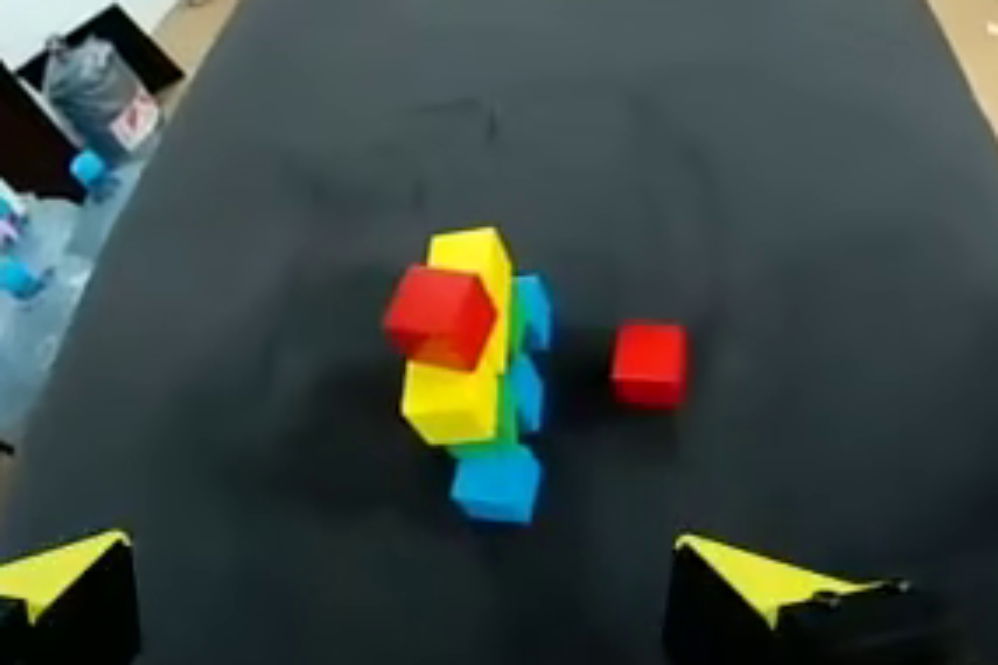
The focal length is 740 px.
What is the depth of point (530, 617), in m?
0.305
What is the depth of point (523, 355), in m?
0.360
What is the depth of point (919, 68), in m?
0.392
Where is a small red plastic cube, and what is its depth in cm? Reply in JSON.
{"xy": [439, 323], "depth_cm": 27.5}
